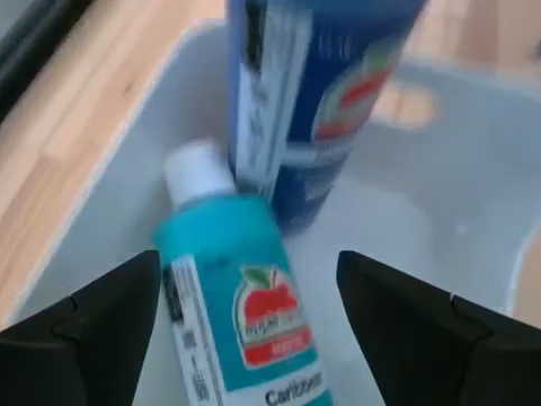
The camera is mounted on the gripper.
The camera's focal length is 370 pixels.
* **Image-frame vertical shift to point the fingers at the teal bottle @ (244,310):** down
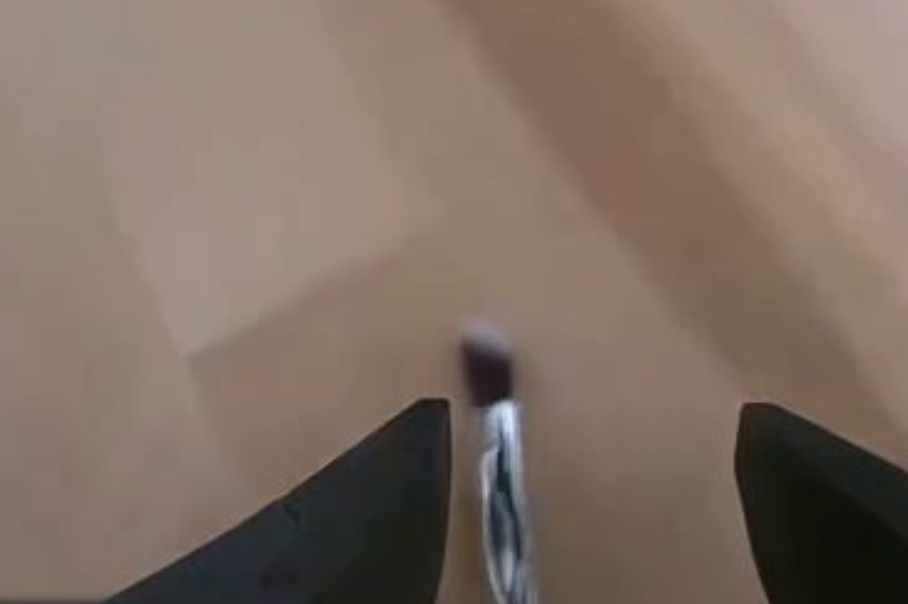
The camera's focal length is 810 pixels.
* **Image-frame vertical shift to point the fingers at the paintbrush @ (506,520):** down
